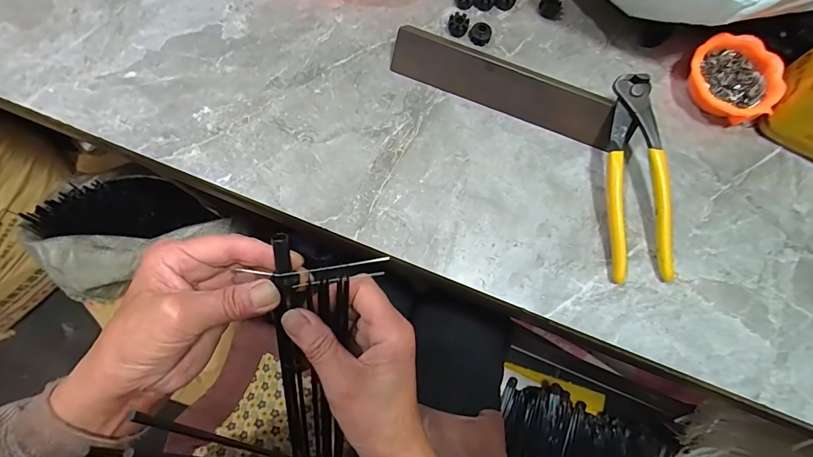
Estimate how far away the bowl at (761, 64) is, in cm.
36.3
